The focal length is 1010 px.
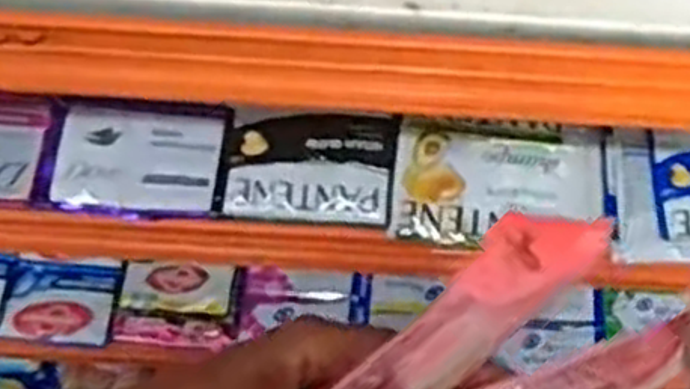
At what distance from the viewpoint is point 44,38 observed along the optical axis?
1.229 ft

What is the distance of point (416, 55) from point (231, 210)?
20.1 centimetres

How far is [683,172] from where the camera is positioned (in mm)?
536

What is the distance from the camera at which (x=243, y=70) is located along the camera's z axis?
37.9cm

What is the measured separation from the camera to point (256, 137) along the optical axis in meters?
0.546

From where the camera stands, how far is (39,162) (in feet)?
1.832

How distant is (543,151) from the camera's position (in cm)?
54.6

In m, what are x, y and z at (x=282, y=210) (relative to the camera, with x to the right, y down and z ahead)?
(-0.032, 0.008, 0.537)

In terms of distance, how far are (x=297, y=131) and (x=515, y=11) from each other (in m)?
0.210

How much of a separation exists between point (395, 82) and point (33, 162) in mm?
263

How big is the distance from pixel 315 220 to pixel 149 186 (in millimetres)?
92

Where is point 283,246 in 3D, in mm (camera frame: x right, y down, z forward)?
(-32, 27, 550)

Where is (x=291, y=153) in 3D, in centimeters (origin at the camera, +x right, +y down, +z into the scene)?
(-2.8, -2.3, 54.2)

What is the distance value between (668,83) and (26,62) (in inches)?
9.47

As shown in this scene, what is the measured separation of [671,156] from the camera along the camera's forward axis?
1.778 feet

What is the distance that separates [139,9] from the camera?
1.185 feet

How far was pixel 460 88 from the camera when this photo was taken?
1.231ft

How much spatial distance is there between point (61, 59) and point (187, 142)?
0.583ft
